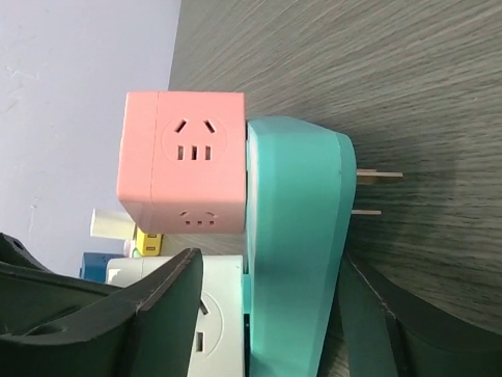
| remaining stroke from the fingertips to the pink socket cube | 48mm |
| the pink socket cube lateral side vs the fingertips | left |
